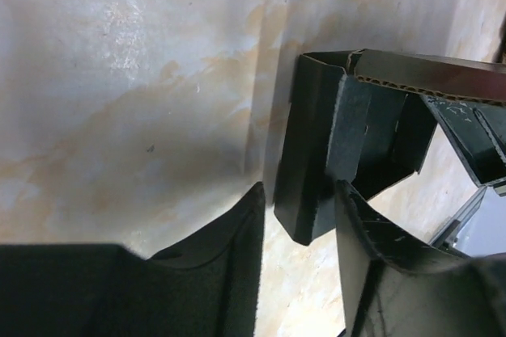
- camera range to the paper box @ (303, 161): 0.155 meters
